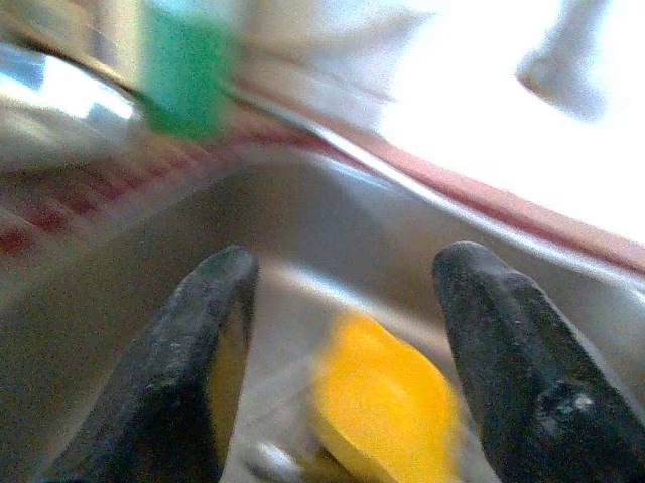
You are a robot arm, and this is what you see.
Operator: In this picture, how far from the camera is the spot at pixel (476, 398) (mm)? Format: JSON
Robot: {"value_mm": 76}
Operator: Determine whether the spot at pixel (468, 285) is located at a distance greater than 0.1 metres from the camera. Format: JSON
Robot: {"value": false}
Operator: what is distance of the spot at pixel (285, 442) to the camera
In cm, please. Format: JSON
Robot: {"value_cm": 28.8}
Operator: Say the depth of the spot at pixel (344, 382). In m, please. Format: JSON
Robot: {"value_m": 0.303}
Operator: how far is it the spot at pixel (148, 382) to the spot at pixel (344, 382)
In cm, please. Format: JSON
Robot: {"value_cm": 26.6}
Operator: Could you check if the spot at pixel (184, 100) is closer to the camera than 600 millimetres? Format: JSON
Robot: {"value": true}
